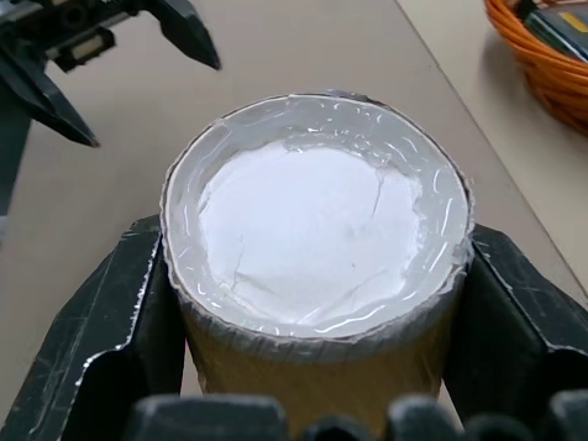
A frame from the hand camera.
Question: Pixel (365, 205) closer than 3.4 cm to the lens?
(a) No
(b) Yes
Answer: (a) No

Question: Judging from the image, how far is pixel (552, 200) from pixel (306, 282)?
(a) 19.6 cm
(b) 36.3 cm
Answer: (b) 36.3 cm

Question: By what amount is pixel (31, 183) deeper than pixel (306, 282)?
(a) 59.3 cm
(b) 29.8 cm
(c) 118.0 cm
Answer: (b) 29.8 cm

